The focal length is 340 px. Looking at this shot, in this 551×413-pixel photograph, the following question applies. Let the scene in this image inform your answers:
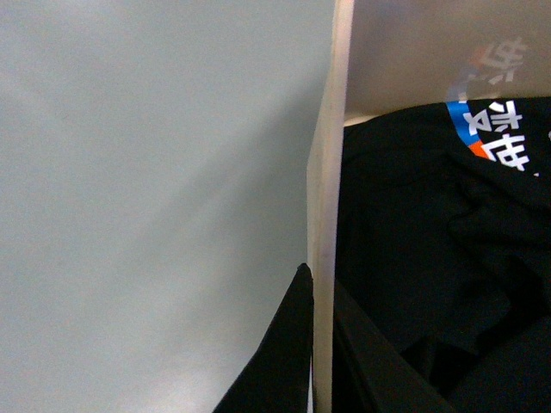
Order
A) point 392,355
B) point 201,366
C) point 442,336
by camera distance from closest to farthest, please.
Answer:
point 392,355 < point 442,336 < point 201,366

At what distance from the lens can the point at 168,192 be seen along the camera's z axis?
1.098 feet

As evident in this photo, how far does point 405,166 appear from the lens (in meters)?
0.243

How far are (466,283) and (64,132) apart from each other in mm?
383

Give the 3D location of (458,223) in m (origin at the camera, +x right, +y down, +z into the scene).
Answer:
(0.127, 0.008, 0.237)

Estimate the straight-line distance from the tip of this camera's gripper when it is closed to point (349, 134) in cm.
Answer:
17.6

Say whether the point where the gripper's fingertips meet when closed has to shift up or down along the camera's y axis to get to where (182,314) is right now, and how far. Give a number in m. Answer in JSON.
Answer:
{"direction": "down", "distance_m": 0.078}

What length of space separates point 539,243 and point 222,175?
0.259 meters

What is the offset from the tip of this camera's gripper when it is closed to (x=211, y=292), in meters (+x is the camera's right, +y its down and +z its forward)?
(-0.070, 0.058, 0.220)

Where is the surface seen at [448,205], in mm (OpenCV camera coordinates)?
(123, -4, 243)

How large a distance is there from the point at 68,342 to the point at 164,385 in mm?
99

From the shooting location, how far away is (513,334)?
0.225m

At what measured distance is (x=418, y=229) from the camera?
0.241 meters

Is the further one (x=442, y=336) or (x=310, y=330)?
(x=442, y=336)

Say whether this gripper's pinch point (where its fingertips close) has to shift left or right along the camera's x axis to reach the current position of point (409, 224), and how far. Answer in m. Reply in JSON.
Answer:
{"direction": "right", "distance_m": 0.084}

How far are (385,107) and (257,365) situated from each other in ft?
0.733

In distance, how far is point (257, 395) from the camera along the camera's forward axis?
0.057 meters

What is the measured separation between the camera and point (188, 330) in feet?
1.042

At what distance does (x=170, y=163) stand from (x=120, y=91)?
93mm

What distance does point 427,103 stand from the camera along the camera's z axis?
0.244 meters

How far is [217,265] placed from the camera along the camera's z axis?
12.80 inches

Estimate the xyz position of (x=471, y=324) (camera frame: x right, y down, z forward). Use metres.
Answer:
(0.131, 0.076, 0.228)

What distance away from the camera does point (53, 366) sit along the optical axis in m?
0.314

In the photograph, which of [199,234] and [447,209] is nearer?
[447,209]

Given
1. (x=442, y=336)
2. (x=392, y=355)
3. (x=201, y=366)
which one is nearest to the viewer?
(x=392, y=355)

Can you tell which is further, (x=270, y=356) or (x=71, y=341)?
(x=71, y=341)

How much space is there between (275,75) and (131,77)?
0.483 ft
